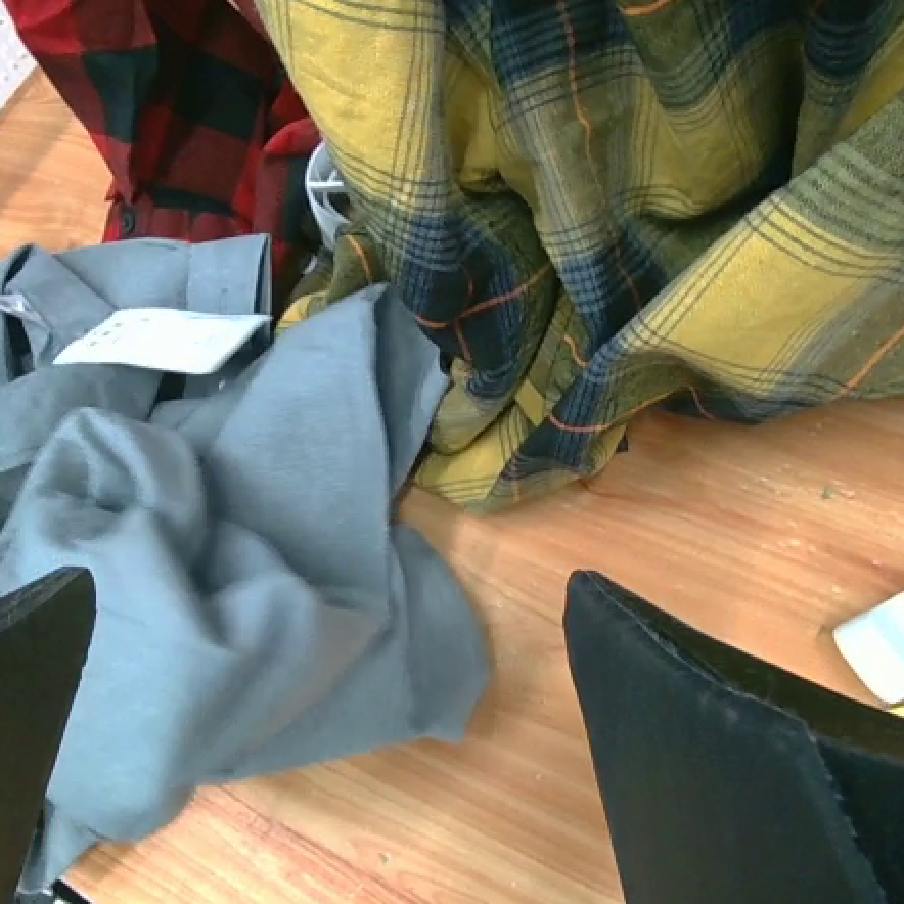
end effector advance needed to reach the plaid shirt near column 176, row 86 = 29.9 centimeters
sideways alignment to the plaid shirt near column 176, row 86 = 7.9 centimeters to the left
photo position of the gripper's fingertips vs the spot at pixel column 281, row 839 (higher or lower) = higher
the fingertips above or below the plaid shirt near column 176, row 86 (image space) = below
